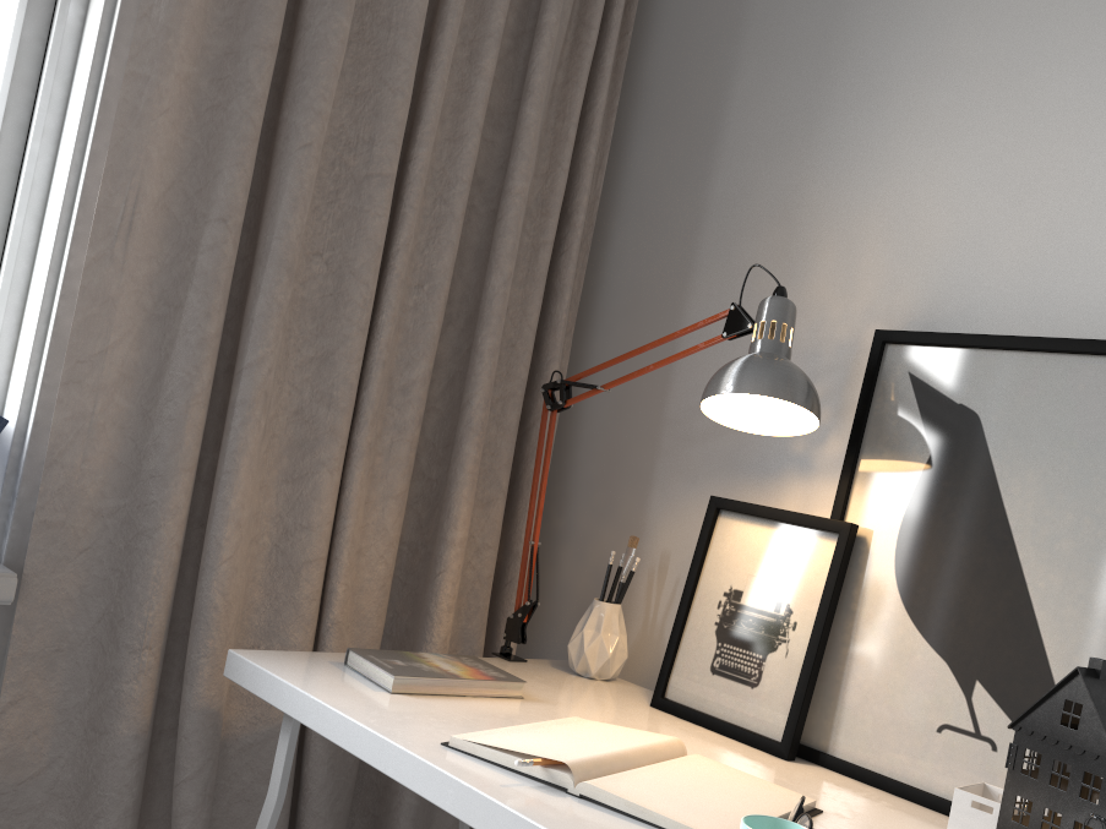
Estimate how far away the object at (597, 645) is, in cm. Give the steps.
Edges: (597, 600), (597, 680)
Real size ~ 13.3 cm
Size in the image = 680 - 600 = 80 px
Focal length ~ 1090 px
Distance = focal length * real size / size in the image = 1090 * 13.3 / 80 = 181.2 cm
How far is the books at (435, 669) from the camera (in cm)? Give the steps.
Edges: (350, 668), (522, 680)
Real size ~ 24.1 cm
Size in the image = sqrt((522 - 350)**2 + (680 - 668)**2) = 172 px
Distance = focal length * real size / size in the image = 1090 * 24.1 / 172 = 152.7 cm
